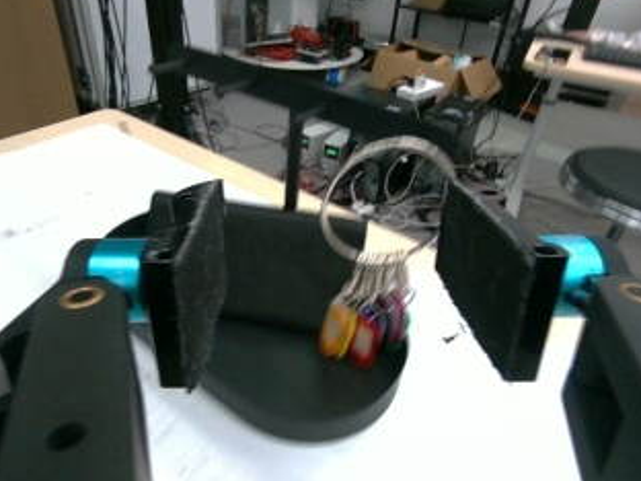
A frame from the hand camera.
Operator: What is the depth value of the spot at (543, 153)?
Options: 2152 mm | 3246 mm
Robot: 2152 mm
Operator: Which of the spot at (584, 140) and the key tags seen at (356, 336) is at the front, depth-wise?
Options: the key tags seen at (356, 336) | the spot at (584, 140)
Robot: the key tags seen at (356, 336)
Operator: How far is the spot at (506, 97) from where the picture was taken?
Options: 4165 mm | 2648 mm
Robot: 2648 mm
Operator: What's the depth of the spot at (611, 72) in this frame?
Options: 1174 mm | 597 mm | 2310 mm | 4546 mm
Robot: 1174 mm
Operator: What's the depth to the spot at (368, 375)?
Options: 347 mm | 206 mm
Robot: 347 mm
